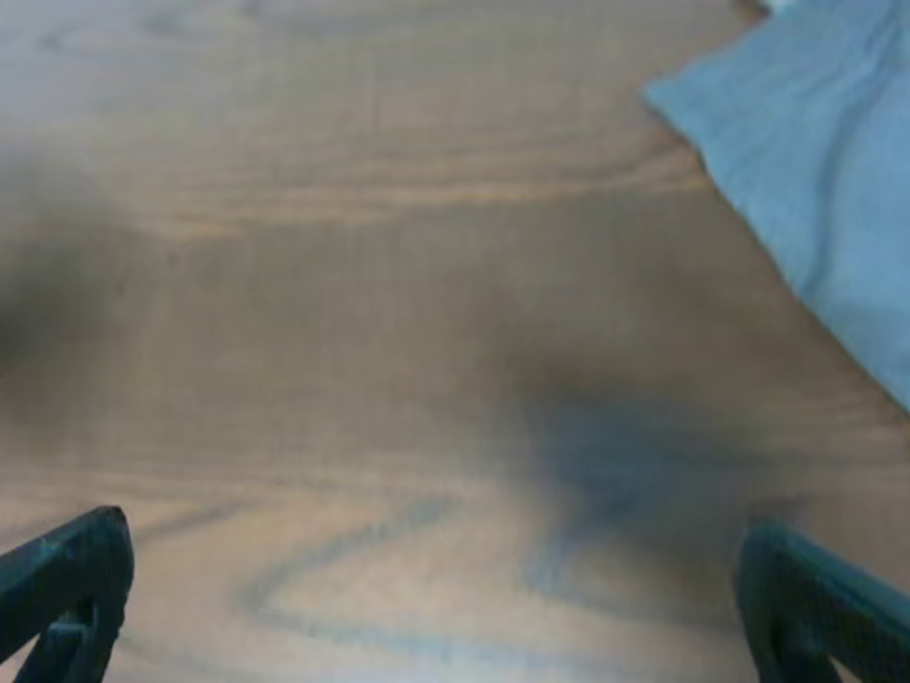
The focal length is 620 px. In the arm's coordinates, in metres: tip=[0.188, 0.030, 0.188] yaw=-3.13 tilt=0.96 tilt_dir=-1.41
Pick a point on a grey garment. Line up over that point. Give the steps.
Grey garment: pixel (850, 122)
Spot straight below the gripper: (531, 641)
Gap right in the picture ≈ 0.200 m
Gap up in the picture ≈ 0.261 m
Picture right, in the arm's axes = (cos(yaw), sin(yaw)) = (cos(-3.13), sin(-3.13)) = (-1.000, -0.012)
Picture up, in the arm's axes = (-sin(yaw), cos(yaw)) = (0.012, -1.000)
Move = gap right × picture right + gap up × picture up = 0.200 × (-1.000, -0.012) + 0.261 × (0.012, -1.000) = (-0.197, -0.263) m
New position = tip + move = (0.188, 0.030) + (-0.197, -0.263) = (-0.009, -0.233) m
Distance to move = √((-0.197)² + (-0.263)²) = 0.329 m
Lined up before the move (within 0.02 m)? 0.329 ≥ 0.02, so no
